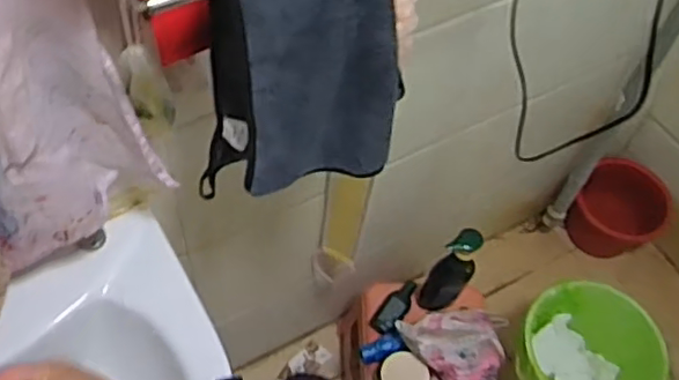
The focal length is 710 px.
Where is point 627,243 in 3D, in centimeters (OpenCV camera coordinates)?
(65.1, 11.9, 167.2)

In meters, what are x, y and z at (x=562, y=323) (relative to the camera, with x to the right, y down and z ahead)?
(0.432, 0.260, 1.431)

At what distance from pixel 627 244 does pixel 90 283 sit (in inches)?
49.58

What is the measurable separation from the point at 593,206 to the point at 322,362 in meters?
0.708

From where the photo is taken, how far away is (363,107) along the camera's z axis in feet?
2.174

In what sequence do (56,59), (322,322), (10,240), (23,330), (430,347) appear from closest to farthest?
(56,59)
(10,240)
(23,330)
(430,347)
(322,322)

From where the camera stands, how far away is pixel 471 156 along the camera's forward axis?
1.500 m

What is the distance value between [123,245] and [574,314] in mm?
918

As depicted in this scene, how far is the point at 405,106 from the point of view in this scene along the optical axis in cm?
145.4

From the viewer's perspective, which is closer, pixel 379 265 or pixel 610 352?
pixel 610 352

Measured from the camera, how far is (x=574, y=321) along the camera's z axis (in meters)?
1.421

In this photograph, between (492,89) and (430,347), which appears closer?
(430,347)

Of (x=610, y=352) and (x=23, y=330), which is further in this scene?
(x=610, y=352)

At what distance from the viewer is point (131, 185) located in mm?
876

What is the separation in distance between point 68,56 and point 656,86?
49.75 inches

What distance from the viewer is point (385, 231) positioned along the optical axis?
1.664 meters

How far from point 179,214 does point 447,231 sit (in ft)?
2.565

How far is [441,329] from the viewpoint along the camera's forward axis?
1.228 m

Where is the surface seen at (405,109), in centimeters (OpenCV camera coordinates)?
(13.3, -16.6, 145.7)

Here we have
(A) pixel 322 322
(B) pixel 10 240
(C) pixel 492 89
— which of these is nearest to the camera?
(B) pixel 10 240

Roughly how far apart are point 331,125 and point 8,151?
29.0cm

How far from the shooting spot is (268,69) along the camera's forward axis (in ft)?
1.895

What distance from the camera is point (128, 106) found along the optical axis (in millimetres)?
666
